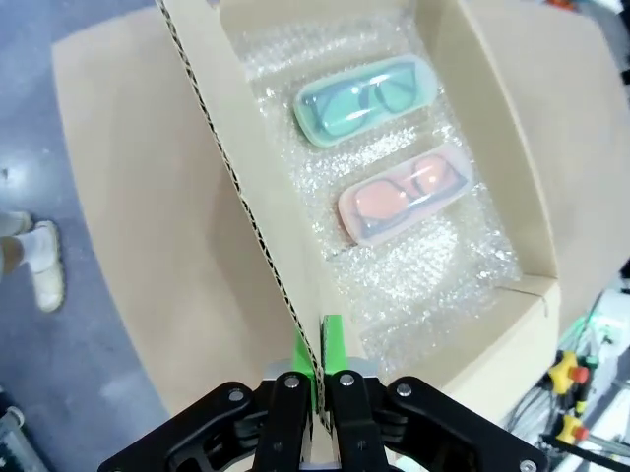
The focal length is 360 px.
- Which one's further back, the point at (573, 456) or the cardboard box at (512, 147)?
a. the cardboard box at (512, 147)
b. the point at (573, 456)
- b
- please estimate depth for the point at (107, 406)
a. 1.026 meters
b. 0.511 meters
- a
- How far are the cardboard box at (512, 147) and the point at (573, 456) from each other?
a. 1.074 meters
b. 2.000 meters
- a
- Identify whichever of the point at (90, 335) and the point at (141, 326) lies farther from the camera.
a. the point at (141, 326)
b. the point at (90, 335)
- b
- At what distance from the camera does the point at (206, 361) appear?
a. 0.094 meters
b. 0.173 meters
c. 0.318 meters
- c
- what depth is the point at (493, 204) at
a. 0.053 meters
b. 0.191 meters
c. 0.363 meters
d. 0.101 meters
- c
